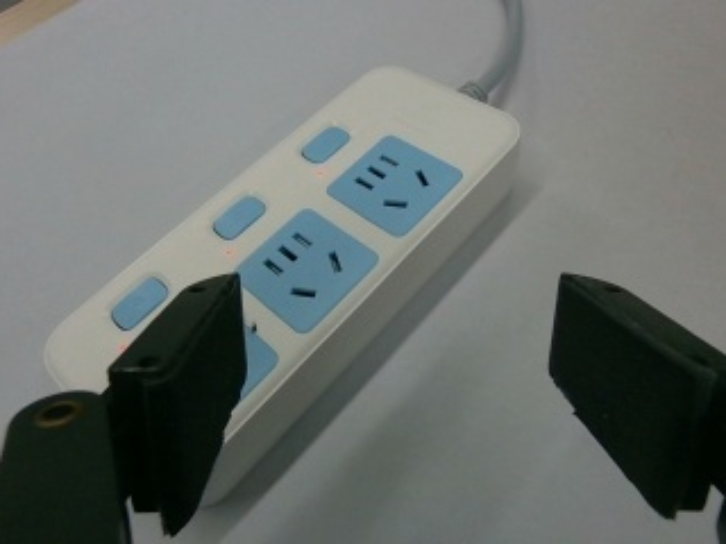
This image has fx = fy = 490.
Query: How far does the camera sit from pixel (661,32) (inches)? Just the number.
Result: 9.5
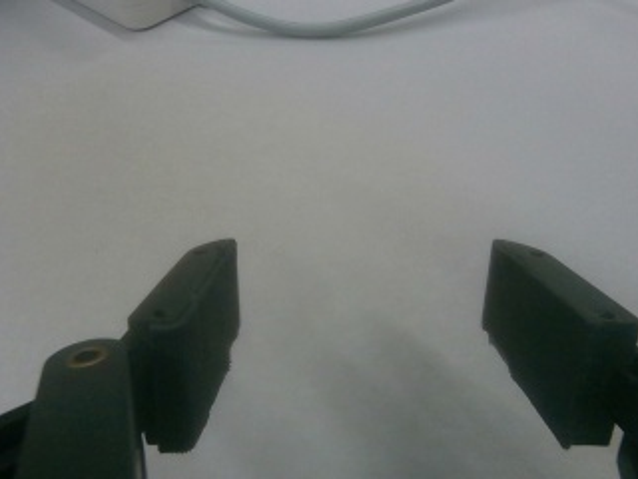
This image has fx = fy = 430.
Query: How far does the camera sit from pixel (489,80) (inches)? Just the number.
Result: 8.3
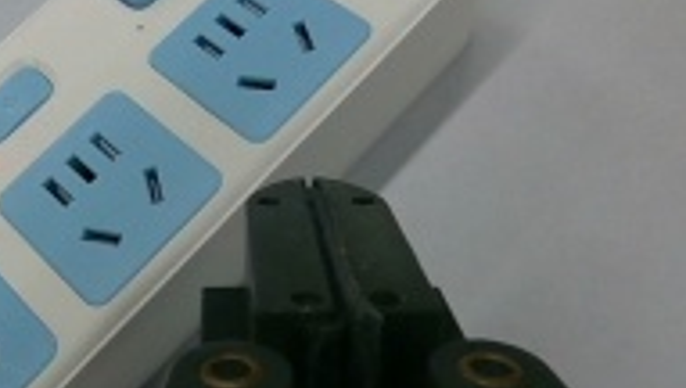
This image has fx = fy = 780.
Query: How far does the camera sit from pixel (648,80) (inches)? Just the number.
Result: 7.1
